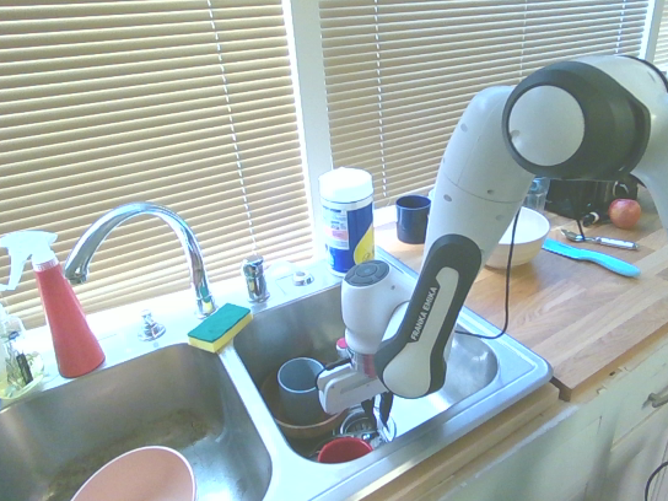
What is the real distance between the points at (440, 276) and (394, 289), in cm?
15.9
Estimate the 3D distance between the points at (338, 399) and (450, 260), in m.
0.376
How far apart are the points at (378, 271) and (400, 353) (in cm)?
14.0
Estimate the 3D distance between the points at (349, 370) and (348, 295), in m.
0.151
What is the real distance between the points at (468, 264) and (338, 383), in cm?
34.6
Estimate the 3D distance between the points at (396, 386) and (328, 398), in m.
0.201
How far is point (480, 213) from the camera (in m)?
0.539
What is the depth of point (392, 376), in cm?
61.7
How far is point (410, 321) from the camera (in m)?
0.585
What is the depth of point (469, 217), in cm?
54.3
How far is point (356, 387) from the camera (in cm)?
79.7
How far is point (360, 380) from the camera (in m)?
0.795
